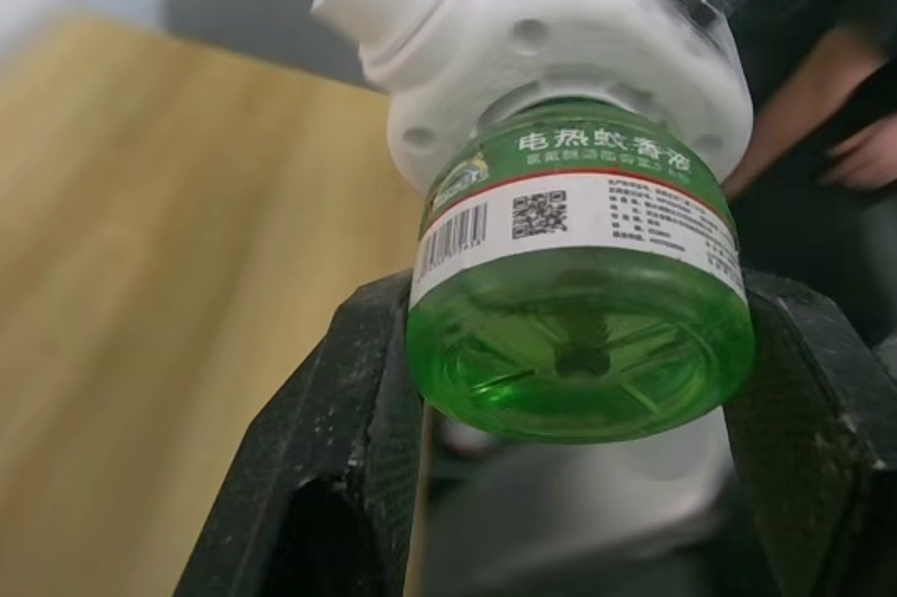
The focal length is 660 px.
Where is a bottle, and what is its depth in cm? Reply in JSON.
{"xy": [578, 291], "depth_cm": 6.5}
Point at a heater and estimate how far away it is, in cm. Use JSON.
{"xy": [548, 25], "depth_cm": 8.8}
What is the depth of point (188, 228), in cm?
36.9
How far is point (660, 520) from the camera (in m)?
0.384
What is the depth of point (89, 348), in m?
0.296
